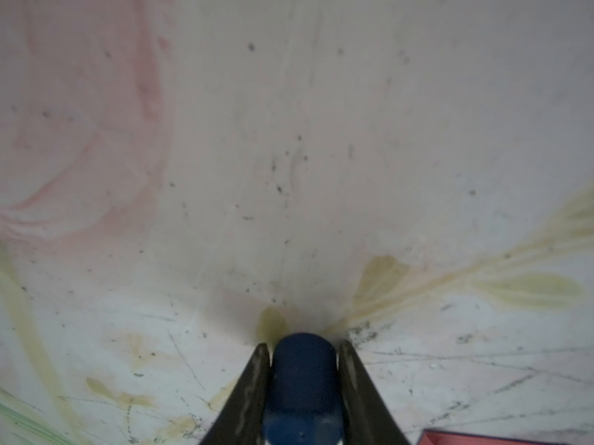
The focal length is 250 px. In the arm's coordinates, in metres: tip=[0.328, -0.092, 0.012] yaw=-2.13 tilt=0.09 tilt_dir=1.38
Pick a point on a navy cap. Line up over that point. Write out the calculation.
Navy cap: pixel (303, 378)
Going straight down, the gripper lands at: (304, 357)
Gap right in the picture ≈ 0.001 m
Gap up in the picture ≈ 0.010 m, ignoring height (the point only appears below the landing spot because of the viewpoint)
Picture right, in the arm's axes = (cos(yaw), sin(yaw)) = (cos(-2.13), sin(-2.13)) = (-0.531, -0.848)
Picture up, in the arm's axes = (-sin(yaw), cos(yaw)) = (0.848, -0.531)
Move = gap right · picture right + gap up · picture up = 0.001 · (-0.531, -0.848) + 0.010 · (0.848, -0.531) = (0.008, -0.006) m
New position = tip + move = (0.328, -0.092) + (0.008, -0.006) = (0.336, -0.098) m
Distance to move = √(0.008² + (-0.006)²) = 0.010 m
Lined up to begin with (within 0.02 m)? 0.010 < 0.02, so yes
